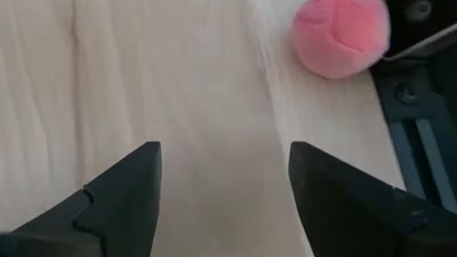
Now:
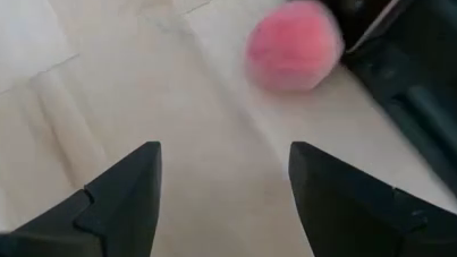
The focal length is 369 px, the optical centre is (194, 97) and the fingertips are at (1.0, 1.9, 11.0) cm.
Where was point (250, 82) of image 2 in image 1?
[282, 50]
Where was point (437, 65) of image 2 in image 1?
out of view
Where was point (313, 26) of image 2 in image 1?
[373, 16]
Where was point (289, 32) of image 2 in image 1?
[348, 12]
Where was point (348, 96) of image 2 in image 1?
[361, 104]
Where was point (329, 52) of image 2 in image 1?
[373, 49]
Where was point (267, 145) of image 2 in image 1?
[275, 124]
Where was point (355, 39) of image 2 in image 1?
[401, 48]
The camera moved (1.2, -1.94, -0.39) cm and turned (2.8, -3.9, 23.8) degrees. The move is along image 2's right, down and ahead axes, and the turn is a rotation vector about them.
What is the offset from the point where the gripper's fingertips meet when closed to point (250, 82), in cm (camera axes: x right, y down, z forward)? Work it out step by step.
Match in image 1: (282, 50)
Lens distortion: small
Without the rotation = (282, 50) rotated by (-2.8, 3.9, -23.8) degrees = (284, 30)
Parallax in y = 30 - 82 = -52 px
Pixels from centre = 30 - 97 = -67 px
Depth = (focal length * move down - pixels from centre * move ahead) / parallax = (369 * (-1.94) - (-67) * (-0.39)) / (-52) = (-715.86 - 26.13) / (-52) = -741.99 / (-52) = 14.3 cm
Right of the camera = (x - centre x) * depth / focal length = (250 - 194) * 14.3 / 369 = 2.2 cm
Down from the camera = (y - centre y) * depth / focal length = (82 - 97) * 14.3 / 369 = -0.6 cm
Offset = (right, down, depth) - fingertips = (2.2, -0.6, 14.3) - (1.0, 1.9, 11.0) = (1.2, -2.5, 3.3) cm
Between the fingers? no
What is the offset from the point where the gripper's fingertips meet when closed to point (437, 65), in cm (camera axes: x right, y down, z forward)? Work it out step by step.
Match in image 1: out of view, so can't triangulate
Depth ~ 11.6 cm
Right of the camera = (x - centre x) * depth / focal length = (437 - 194) * 11.6 / 369 = 7.6 cm
Down from the camera = (y - centre y) * depth / focal length = (65 - 97) * 11.6 / 369 = -1.0 cm
Offset = (right, down, depth) - fingertips = (7.6, -1.0, 11.6) - (1.0, 1.9, 11.0) = (6.6, -2.9, 0.6) cm
Between the fingers? no
